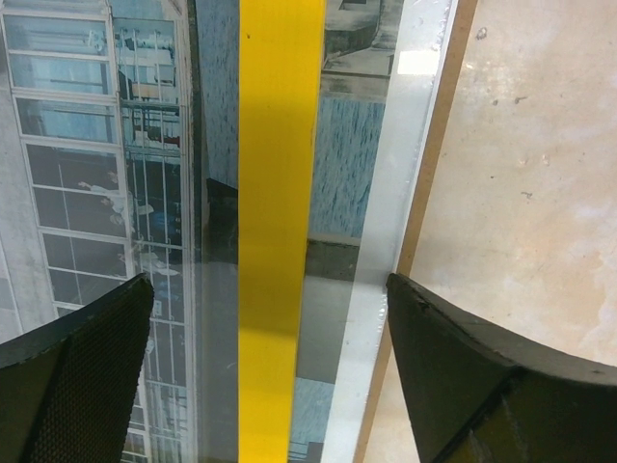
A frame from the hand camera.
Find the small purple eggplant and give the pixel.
No small purple eggplant in view

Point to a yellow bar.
(x=271, y=194)

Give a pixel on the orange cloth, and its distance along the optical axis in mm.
No orange cloth in this image

